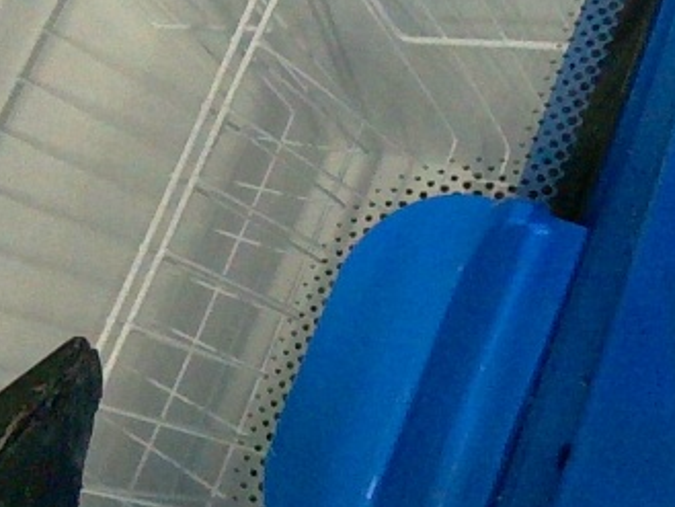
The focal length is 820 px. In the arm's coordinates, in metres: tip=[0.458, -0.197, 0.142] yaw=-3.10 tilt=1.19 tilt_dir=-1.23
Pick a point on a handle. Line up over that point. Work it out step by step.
Handle: at (415, 415)
Going straight down, the gripper lands at: (552, 447)
Gap right in the picture ≈ -0.016 m
Gap up in the picture ≈ 0.004 m
Picture right, in the arm's axes = (cos(yaw), sin(yaw)) = (cos(-3.10), sin(-3.10)) = (-0.999, -0.042)
Picture up, in the arm's axes = (-sin(yaw), cos(yaw)) = (0.042, -0.999)
Move = gap right × picture right + gap up × picture up = -0.016 × (-0.999, -0.042) + 0.004 × (0.042, -0.999) = (0.016, -0.003) m
New position = tip + move = (0.458, -0.197) + (0.016, -0.003) = (0.474, -0.200) m
Distance to move = √(0.016² + (-0.003)²) = 0.016 m
Lined up already (within 0.02 m)? 0.016 < 0.02, so yes
